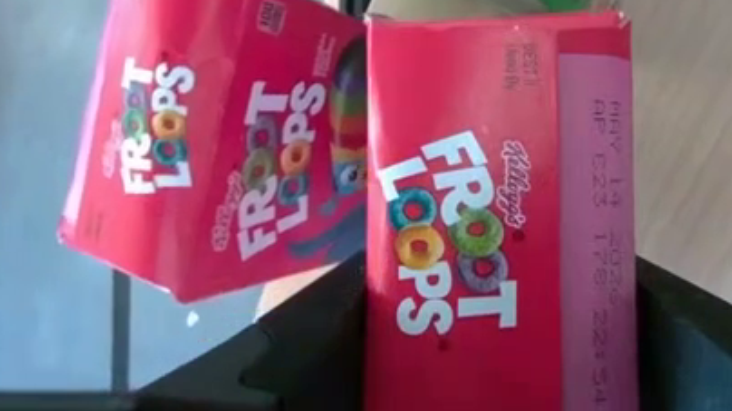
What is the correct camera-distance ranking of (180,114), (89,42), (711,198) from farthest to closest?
(89,42)
(711,198)
(180,114)

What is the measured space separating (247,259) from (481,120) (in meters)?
0.083

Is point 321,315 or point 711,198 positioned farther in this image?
point 711,198

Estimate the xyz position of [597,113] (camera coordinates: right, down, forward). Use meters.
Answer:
(0.034, -0.014, 0.082)

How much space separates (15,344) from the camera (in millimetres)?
2085

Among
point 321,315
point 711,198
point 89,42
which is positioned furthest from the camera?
point 89,42

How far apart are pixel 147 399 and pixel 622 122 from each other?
0.072 metres

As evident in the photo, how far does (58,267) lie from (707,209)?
6.816 feet

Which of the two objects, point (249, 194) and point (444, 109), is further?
point (249, 194)

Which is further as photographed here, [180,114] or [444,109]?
[180,114]

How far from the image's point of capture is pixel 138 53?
0.415 ft

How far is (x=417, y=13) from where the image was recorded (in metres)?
0.230

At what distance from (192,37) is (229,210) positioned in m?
0.038

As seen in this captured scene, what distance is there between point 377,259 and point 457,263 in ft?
0.038

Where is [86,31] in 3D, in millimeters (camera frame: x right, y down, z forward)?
(-826, -523, 1852)

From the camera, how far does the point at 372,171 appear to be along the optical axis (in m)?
0.088

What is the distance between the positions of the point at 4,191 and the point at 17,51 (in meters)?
0.454

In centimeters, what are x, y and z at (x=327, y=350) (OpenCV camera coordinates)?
(-0.4, 1.7, 7.1)

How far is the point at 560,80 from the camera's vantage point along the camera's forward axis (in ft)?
0.271

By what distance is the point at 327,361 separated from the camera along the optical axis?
0.071 m

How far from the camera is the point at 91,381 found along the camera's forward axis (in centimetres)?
191.0

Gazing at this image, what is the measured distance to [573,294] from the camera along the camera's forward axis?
8.1 centimetres

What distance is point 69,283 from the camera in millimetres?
1943
